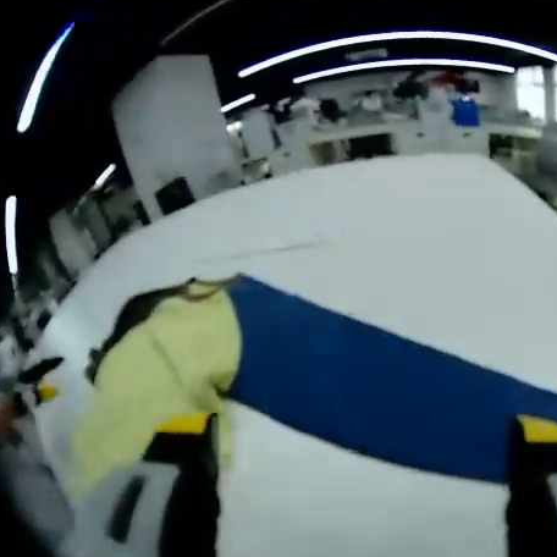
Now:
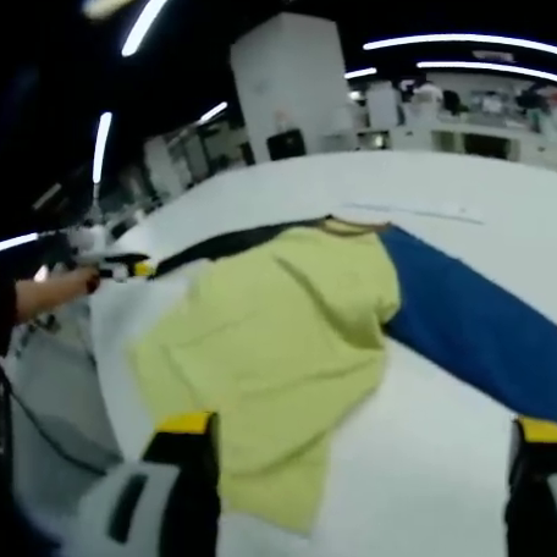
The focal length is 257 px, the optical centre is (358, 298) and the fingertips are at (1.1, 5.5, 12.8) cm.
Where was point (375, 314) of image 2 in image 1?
[212, 384]
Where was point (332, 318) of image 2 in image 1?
[187, 392]
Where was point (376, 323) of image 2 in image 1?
[214, 392]
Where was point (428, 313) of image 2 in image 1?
[267, 364]
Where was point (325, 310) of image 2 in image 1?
[182, 385]
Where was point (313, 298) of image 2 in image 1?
[174, 375]
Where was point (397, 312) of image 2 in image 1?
[237, 373]
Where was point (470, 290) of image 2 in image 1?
[309, 326]
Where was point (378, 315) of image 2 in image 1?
[215, 384]
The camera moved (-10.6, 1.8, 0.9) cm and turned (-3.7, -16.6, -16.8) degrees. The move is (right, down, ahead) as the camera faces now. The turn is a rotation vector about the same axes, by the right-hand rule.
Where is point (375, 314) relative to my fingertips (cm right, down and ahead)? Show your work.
Same point in image 1: (212, 384)
Lens distortion: too large to triangulate
Depth by eye ≈ 23.2 cm
Right of the camera = (x - centre x) · depth / focal length = (375 - 358) · 23.2 / 257 = 1.5 cm
Down from the camera = (y - centre y) · depth / focal length = (314 - 298) · 23.2 / 257 = 1.4 cm
From the fingertips = (right, down, depth) - fingertips = (1.5, 1.4, 23.2) - (1.1, 5.5, 12.8) = (0.4, -4.1, 10.4) cm
Is that point where the fingertips would close? no
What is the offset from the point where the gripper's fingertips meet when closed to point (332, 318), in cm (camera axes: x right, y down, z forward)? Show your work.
Same point in image 1: (187, 392)
Lens distortion: too large to triangulate
Depth by eye ≈ 25.8 cm
Right of the camera = (x - centre x) · depth / focal length = (332 - 358) · 25.8 / 257 = -2.6 cm
Down from the camera = (y - centre y) · depth / focal length = (318 - 298) · 25.8 / 257 = 2.0 cm
From the fingertips = (right, down, depth) - fingertips = (-2.6, 2.0, 25.8) - (1.1, 5.5, 12.8) = (-3.7, -3.5, 13.0) cm
Is that point where the fingertips would close? no
